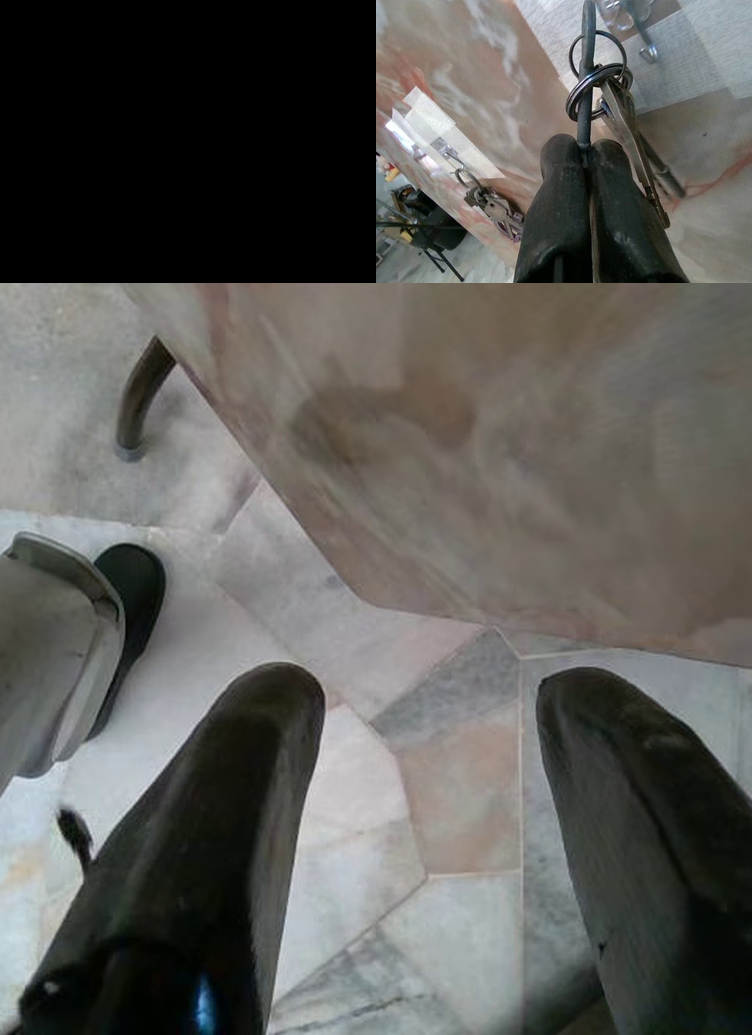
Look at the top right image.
> i need the depth for the keys @ 627,118
[cm] Digits only.
9.7
> Who is nearer to the camera, the surface at 540,94 or the surface at 590,54?
surface at 590,54
> Can you tell if the surface at 723,195 is more than 7 cm away from the camera? (Y/N)
Y.
> From the camera's point of view, is the surface at 684,206 more than 30 cm away? (Y/N)
N.
